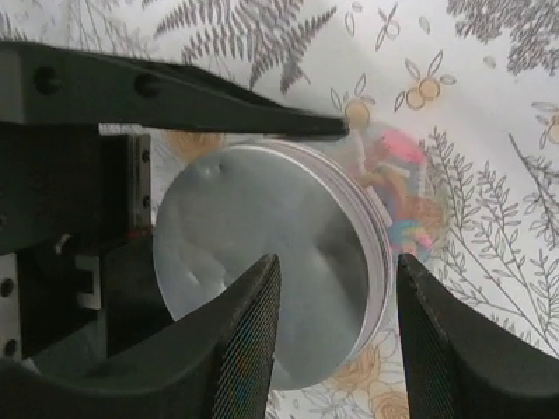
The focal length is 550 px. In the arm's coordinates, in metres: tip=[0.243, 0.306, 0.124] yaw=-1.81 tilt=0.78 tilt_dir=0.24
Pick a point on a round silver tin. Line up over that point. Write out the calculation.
Round silver tin: at (252, 199)
Going straight down, the gripper lands at: (357, 249)
Gap right in the picture ≈ -0.037 m
Gap up in the picture ≈ 0.012 m
Picture right, in the arm's axes = (cos(yaw), sin(yaw)) = (cos(-1.81), sin(-1.81)) = (-0.237, -0.972)
Picture up, in the arm's axes = (-sin(yaw), cos(yaw)) = (0.972, -0.237)
Move = gap right × picture right + gap up × picture up = -0.037 × (-0.237, -0.972) + 0.012 × (0.972, -0.237) = (0.020, 0.033) m
Target = tip + move = (0.243, 0.306) + (0.020, 0.033) = (0.263, 0.339) m
Length of the move = √(0.020² + 0.033²) = 0.039 m
Lined up before moving (within 0.02 m)? 0.039 ≥ 0.02, so no
